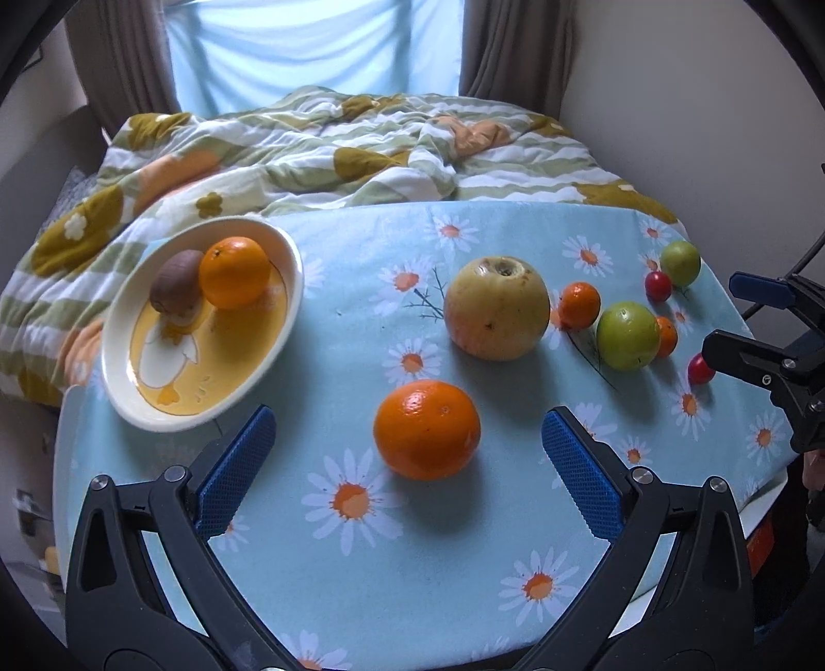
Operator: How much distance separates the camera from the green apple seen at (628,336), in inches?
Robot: Around 7 inches.
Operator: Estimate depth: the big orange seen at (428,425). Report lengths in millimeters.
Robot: That's 149 millimeters.
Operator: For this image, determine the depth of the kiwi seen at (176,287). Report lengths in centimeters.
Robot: Estimated at 21 centimeters.
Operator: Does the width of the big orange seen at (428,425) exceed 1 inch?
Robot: Yes
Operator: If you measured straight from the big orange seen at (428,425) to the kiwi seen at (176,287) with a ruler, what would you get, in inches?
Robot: I get 9 inches.
